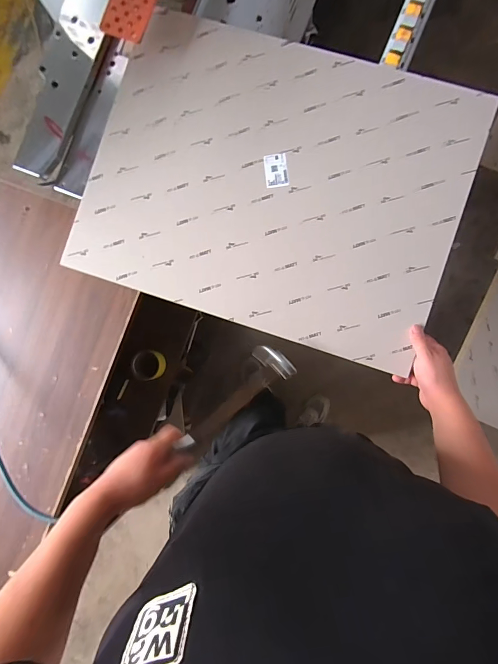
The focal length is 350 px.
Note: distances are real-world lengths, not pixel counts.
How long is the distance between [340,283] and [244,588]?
50.5cm

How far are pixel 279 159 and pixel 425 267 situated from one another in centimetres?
32.5

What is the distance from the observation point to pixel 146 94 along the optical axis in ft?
2.25

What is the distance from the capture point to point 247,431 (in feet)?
2.30

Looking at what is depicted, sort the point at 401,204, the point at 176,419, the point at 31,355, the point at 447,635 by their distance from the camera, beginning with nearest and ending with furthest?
the point at 447,635, the point at 401,204, the point at 31,355, the point at 176,419

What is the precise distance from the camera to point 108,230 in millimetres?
680

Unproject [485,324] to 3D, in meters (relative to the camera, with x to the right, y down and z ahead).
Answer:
(0.713, -0.021, 1.034)

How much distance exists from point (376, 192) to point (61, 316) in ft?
2.08

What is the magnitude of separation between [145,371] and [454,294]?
1335 millimetres

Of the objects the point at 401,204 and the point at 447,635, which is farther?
the point at 401,204

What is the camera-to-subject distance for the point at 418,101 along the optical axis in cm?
63.8

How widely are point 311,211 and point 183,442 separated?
1.485 ft

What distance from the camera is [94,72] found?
71.4 cm

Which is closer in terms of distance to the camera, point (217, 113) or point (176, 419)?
point (217, 113)

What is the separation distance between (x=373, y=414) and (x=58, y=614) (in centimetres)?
130.8

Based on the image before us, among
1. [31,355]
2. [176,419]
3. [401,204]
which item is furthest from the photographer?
[176,419]

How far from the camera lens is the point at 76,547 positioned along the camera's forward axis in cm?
41.9

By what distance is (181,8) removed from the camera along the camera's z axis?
2.350ft

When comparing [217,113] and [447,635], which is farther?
[217,113]

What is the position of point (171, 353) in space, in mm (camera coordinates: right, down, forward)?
(-234, 68, 1090)

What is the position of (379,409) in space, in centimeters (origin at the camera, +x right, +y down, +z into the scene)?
(55.2, 32.8, 145.4)

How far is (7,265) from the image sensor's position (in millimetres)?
724

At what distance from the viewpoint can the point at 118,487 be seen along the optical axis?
46.8 centimetres
